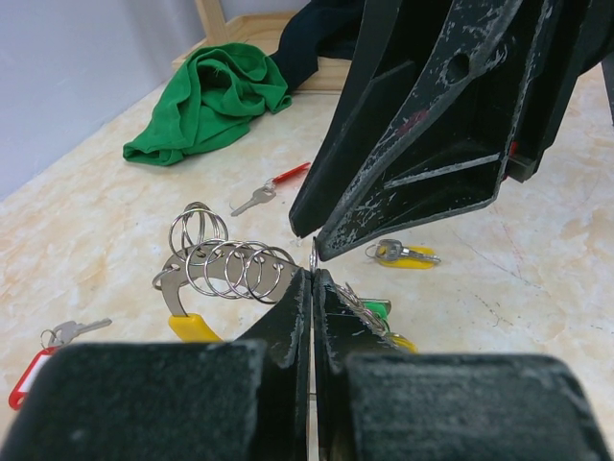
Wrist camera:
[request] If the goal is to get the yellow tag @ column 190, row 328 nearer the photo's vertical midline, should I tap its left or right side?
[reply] left
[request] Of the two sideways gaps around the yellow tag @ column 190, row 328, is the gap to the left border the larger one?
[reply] no
